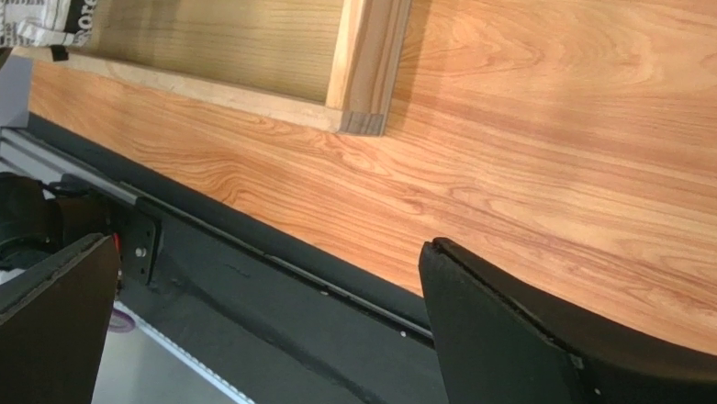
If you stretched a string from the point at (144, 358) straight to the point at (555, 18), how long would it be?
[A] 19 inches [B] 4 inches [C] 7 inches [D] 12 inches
A
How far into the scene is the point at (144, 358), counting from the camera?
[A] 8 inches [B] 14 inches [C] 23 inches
C
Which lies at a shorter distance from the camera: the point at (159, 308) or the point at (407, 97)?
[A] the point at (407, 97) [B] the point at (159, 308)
A
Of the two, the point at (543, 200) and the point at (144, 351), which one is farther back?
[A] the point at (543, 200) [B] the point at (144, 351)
B
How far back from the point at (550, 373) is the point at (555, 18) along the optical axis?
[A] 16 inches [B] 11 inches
B
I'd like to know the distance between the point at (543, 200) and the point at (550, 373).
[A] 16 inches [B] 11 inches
B
